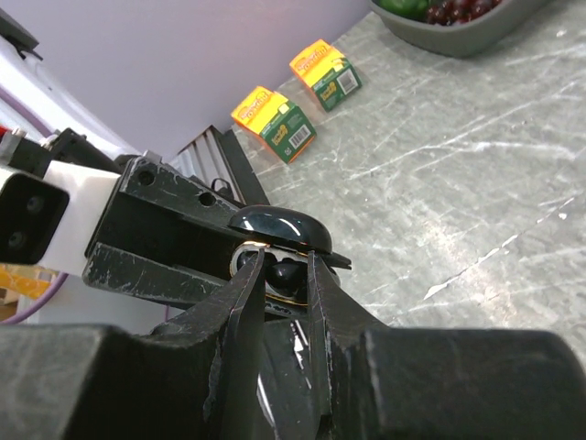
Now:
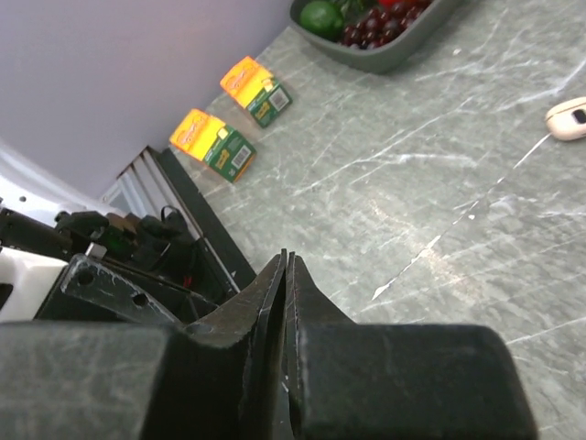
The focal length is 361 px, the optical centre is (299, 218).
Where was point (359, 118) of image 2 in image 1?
[433, 103]
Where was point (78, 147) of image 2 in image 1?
[146, 116]
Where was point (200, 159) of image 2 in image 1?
[258, 132]
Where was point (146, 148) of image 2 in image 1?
[210, 128]
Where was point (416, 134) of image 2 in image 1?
[499, 121]
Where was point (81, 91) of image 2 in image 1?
[157, 60]
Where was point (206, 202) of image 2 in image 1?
[258, 181]
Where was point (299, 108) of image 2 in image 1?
[368, 93]
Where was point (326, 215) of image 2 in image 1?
[382, 202]
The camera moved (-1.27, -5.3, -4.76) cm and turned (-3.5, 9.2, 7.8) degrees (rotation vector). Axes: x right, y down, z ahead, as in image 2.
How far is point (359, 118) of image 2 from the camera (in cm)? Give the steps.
In image 1: (433, 103)
Lens distortion: small
With the camera's turn undone = (433, 103) rotated by (3.5, -9.2, -7.8) degrees = (355, 71)
Disparity in y = 71 − 118 = -47 px
Pixels from centre = 71 − 218 = -147 px
Depth = (focal length × move down − pixels from centre × move ahead) ÷ disparity = (361 × (-5.3) − (-147) × (-4.76)) ÷ (-47) = (-1913.3 − 699.72) ÷ (-47) = -2613.02 ÷ (-47) = 55.6 cm
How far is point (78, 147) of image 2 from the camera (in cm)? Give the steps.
In image 1: (146, 116)
Lens distortion: small
With the camera's turn undone = (146, 116) rotated by (3.5, -9.2, -7.8) degrees = (52, 110)
Disparity in y = 110 − 147 = -37 px
Pixels from centre = 110 − 218 = -108 px
Depth = (focal length × move down − pixels from centre × move ahead) ÷ disparity = (361 × (-5.3) − (-108) × (-4.76)) ÷ (-37) = (-1913.3 − 514.08) ÷ (-37) = -2427.38 ÷ (-37) = 65.6 cm
